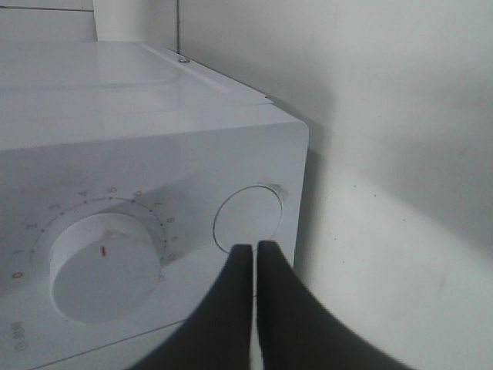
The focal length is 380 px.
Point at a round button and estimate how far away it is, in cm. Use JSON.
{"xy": [248, 216], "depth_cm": 16.8}
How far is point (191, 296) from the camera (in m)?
0.172
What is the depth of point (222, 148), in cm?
15.2
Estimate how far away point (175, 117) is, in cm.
16.1
